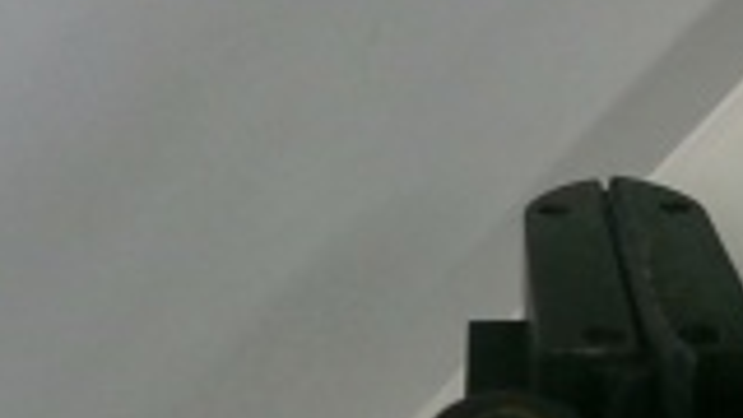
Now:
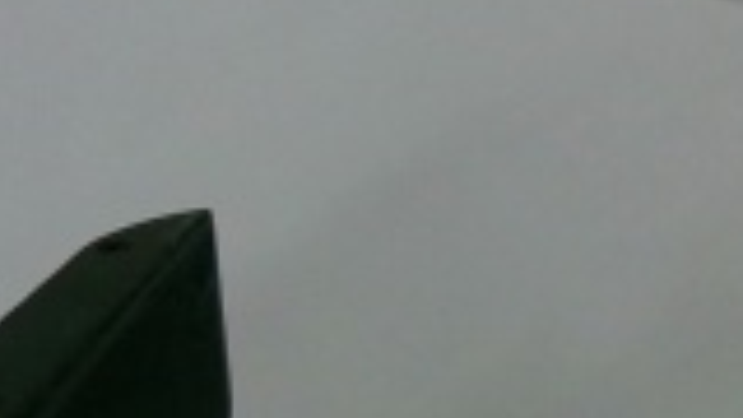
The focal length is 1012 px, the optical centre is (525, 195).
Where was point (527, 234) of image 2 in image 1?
[67, 85]
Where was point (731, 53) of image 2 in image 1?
out of view
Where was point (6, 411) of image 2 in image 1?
on the gripper
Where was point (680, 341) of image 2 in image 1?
[281, 198]
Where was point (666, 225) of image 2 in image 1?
[250, 36]
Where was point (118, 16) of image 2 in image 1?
out of view
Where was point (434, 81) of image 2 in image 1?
out of view
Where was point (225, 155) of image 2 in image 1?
out of view
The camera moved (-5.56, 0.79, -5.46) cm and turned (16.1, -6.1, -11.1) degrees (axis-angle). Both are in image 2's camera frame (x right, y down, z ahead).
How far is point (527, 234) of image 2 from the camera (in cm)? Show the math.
Same point in image 1: (67, 85)
Lens distortion: small
Without the rotation = (67, 85) rotated by (-16.1, 6.1, 11.1) degrees = (193, 296)
Parallax in x = 193 − 527 = -334 px
Pixels from centre = 193 − 525 = -332 px
Depth = (focal length × move right − pixels from centre × move ahead) ÷ parallax = (1012 × (-5.56) − (-332) × (-5.46)) ÷ (-334) = (-5626.72 − 1812.72) ÷ (-334) = -7439.44 ÷ (-334) = 22.3 cm
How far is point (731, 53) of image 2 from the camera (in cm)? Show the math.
Same point in image 1: out of view, so can't triangulate
Estimated depth ≈ 24.4 cm
